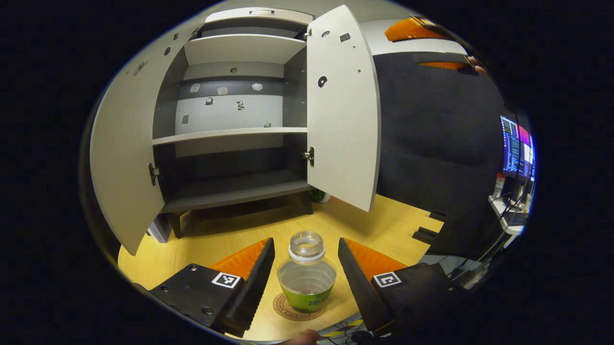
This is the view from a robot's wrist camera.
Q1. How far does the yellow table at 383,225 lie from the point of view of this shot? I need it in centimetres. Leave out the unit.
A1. 46

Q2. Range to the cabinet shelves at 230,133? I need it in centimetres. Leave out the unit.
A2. 35

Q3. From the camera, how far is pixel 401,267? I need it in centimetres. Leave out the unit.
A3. 7

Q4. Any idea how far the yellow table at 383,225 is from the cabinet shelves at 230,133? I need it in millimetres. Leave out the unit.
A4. 575

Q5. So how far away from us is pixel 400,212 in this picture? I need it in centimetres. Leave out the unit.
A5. 52

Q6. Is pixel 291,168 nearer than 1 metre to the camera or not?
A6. yep

